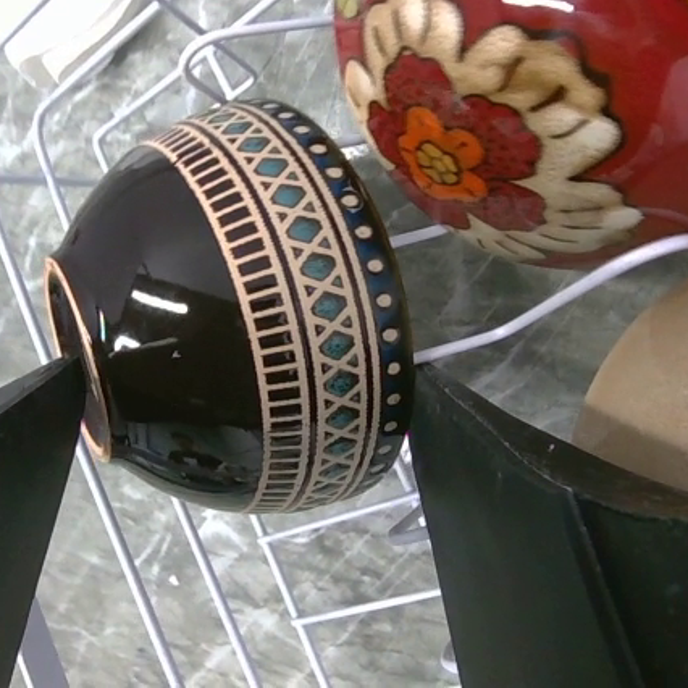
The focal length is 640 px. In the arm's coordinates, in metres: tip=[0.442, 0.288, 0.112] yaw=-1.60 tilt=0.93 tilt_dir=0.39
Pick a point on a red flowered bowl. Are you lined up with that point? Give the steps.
Red flowered bowl: at (553, 75)
Where the gripper would land, going straight down: (240, 375)
Gap right in the picture ≈ 0.067 m
Gap up in the picture ≈ 0.056 m
Picture right, in the arm's axes = (cos(yaw), sin(yaw)) = (cos(-1.60), sin(-1.60)) = (-0.029, -1.000)
Picture up, in the arm's axes = (-sin(yaw), cos(yaw)) = (1.000, -0.029)
Move = gap right × picture right + gap up × picture up = 0.067 × (-0.029, -1.000) + 0.056 × (1.000, -0.029) = (0.054, -0.069) m
Goal = tip + move = (0.442, 0.288) + (0.054, -0.069) = (0.496, 0.219) m
Length of the move = √(0.054² + (-0.069)²) = 0.088 m
Lined up (within 0.02 m)? 0.088 ≥ 0.02, so no
